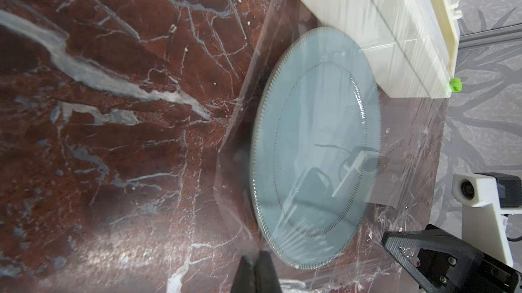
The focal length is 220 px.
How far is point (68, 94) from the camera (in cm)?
10.6
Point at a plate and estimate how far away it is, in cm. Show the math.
Position in the image: (317, 127)
Edges: (299, 267), (331, 27)
Apparent span = √((331 − 299)² + (267 − 27)²) = 242 px
Actual span ≈ 22.3 cm
Distance = focal length × actual span / apparent span = 220 × 22.3 / 242 = 20.3 cm
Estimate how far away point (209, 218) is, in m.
0.16
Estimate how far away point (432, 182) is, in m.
0.60
